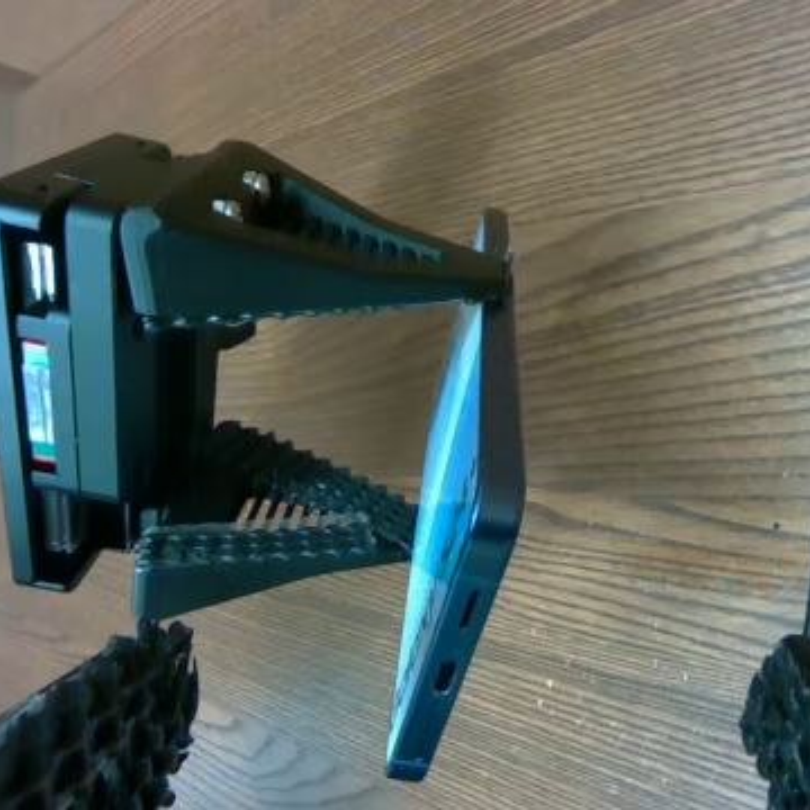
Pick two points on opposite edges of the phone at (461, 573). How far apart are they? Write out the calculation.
Physical size ≈ 9.3 cm
Endpoints: (436, 750), (500, 302)
Size in the image = √((500 − 436)² + (750 − 302)²) = 453 px
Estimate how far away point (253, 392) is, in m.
0.475
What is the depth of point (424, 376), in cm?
37.9
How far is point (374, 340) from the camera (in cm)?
40.4
